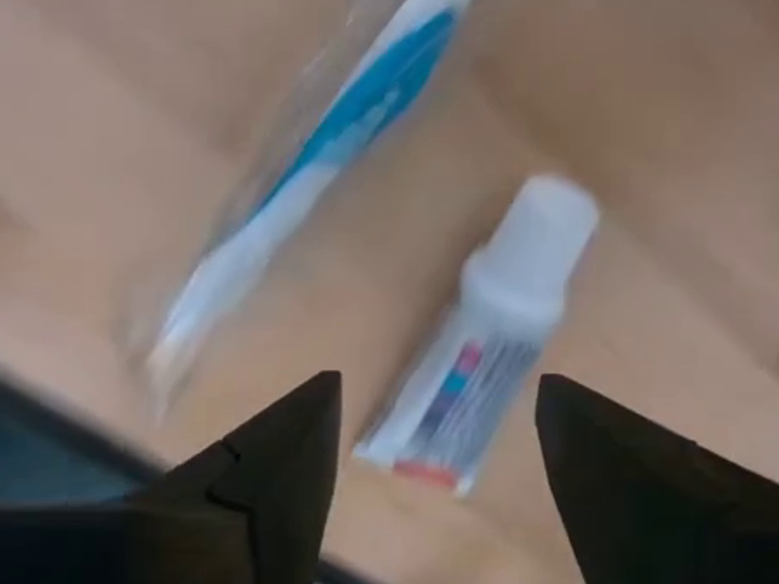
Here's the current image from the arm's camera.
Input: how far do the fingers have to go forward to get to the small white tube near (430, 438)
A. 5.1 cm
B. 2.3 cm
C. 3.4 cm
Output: C
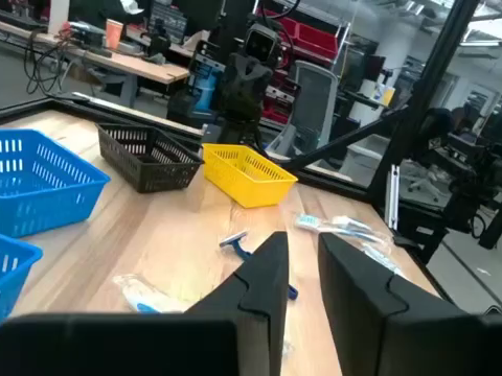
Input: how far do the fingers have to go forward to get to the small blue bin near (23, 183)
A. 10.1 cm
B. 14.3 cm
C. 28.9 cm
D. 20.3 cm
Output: C
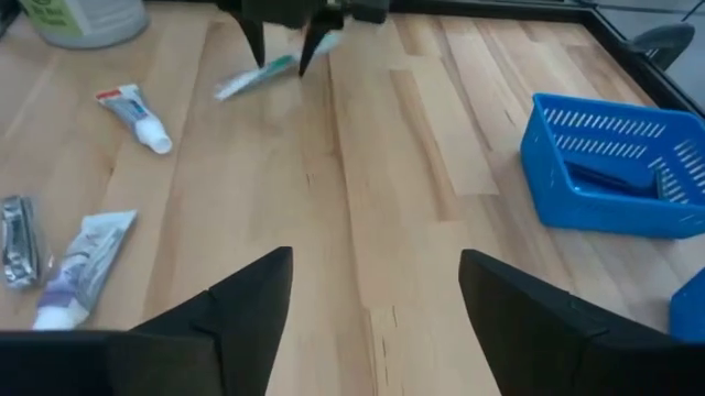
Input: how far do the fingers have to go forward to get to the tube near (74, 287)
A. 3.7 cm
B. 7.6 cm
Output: B
